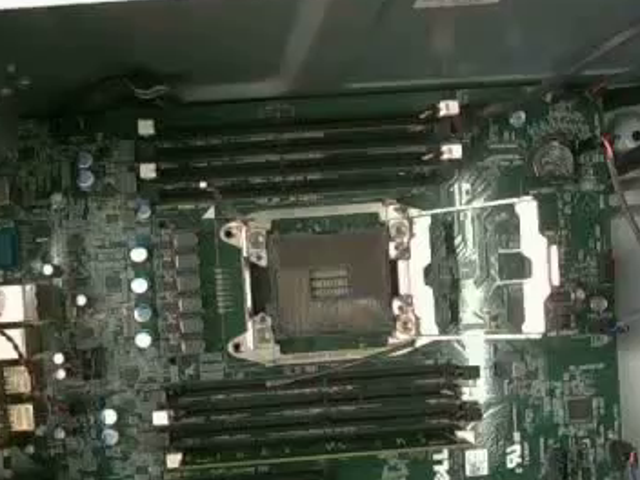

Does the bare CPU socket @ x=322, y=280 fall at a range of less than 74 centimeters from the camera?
yes
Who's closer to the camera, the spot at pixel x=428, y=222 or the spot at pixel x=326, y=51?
spot at pixel x=326, y=51
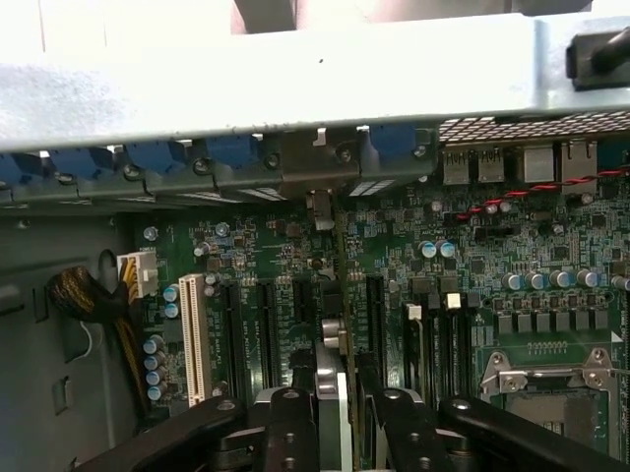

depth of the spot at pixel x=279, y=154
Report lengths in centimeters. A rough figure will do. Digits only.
11
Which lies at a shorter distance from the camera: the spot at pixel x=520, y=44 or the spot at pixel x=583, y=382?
spot at pixel x=520, y=44
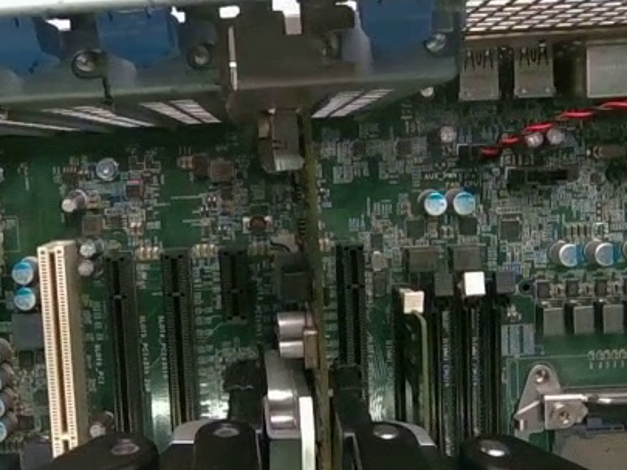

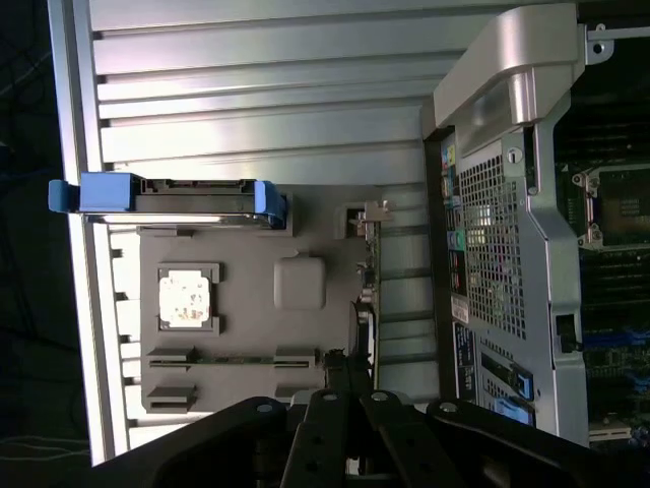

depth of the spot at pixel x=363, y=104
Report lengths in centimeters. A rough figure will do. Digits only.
37
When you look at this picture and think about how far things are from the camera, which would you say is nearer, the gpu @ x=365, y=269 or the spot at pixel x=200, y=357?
gpu @ x=365, y=269
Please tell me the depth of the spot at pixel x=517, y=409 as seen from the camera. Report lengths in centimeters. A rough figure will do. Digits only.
24
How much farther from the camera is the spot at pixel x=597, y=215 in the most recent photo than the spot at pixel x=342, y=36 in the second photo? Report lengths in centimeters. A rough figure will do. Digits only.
29
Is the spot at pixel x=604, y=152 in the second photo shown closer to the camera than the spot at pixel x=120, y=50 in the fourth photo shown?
yes
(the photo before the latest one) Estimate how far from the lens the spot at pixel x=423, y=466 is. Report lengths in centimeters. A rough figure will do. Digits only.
10
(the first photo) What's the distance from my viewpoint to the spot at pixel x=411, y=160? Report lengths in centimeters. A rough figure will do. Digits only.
36
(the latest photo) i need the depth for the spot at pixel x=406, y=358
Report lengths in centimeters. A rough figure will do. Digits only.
37
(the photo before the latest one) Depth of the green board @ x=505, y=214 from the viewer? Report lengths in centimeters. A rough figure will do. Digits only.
22
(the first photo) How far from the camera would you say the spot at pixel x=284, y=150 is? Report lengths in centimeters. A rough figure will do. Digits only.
36
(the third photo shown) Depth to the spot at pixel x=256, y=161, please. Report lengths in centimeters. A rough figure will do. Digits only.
21
